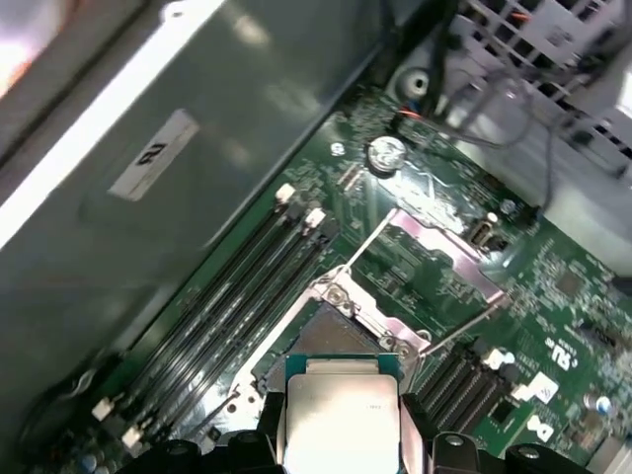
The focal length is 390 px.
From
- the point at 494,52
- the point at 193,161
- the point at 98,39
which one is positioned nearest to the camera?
the point at 98,39

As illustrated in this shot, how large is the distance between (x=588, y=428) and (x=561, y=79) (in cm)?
18.7

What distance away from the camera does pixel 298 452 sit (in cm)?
14.3

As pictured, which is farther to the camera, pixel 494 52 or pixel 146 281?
pixel 494 52

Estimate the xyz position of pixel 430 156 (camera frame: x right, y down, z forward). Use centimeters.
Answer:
(6.5, -4.9, 22.3)

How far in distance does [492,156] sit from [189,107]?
0.19 metres

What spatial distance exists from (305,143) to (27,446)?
0.678 ft

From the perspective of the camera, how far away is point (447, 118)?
0.24 meters

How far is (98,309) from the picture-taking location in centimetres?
15.4

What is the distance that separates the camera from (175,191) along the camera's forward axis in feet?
0.45

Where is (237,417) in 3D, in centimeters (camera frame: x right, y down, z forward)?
(-4.2, 9.4, 20.9)

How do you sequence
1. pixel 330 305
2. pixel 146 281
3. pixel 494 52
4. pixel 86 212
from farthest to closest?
1. pixel 494 52
2. pixel 330 305
3. pixel 146 281
4. pixel 86 212

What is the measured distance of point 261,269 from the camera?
0.21 metres

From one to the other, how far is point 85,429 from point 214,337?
87mm

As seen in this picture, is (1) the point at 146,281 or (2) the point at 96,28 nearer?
(2) the point at 96,28

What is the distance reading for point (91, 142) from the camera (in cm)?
7.1

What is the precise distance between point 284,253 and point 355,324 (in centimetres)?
5.4

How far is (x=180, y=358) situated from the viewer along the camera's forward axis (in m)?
0.21

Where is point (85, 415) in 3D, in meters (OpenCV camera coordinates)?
(-0.126, 0.095, 0.211)

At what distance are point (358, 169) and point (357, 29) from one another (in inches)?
2.85

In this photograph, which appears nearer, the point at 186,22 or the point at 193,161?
the point at 186,22

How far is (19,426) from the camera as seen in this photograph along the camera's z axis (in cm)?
16.7

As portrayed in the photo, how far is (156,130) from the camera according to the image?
0.342 ft
